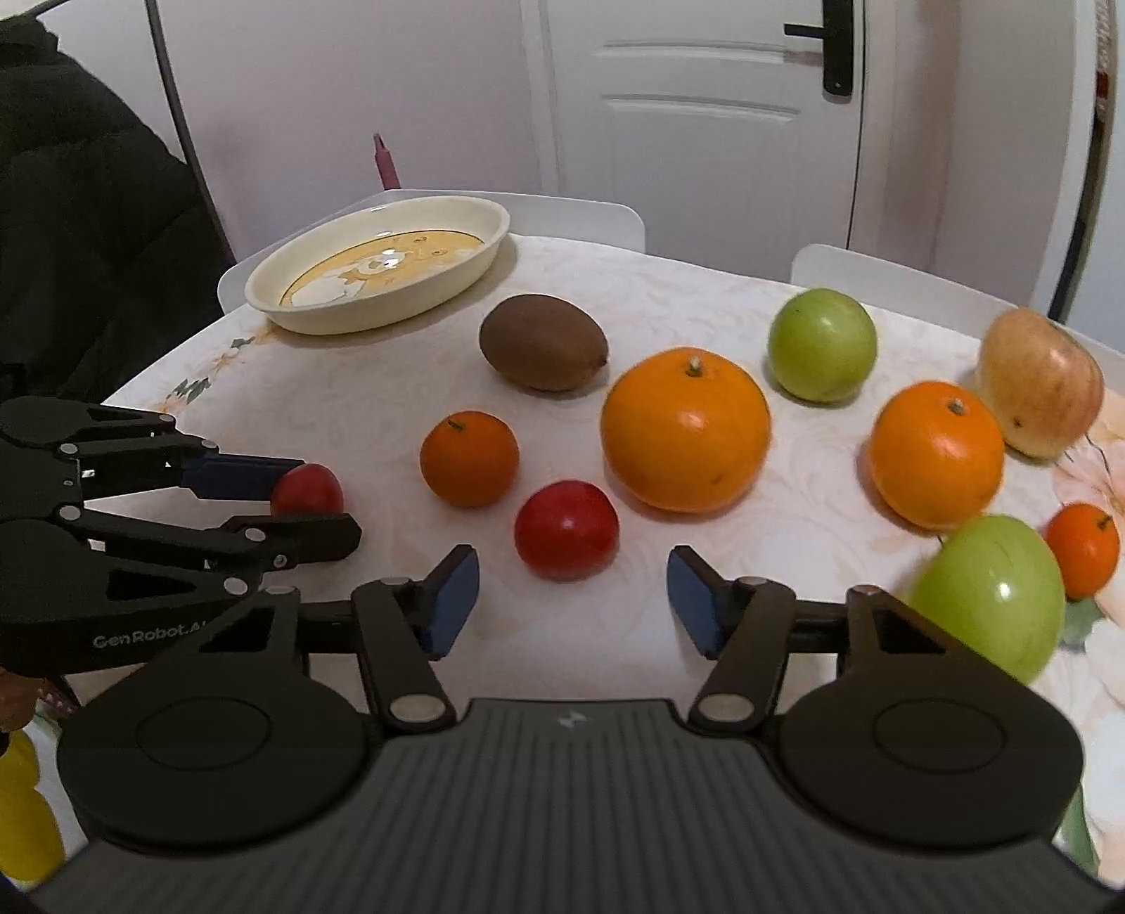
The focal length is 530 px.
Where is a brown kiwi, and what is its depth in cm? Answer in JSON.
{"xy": [545, 344], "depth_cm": 22.6}
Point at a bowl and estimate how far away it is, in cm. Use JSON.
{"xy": [373, 268], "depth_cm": 37.3}
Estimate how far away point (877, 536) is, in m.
0.166
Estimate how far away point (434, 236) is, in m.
0.407
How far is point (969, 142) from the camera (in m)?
0.512
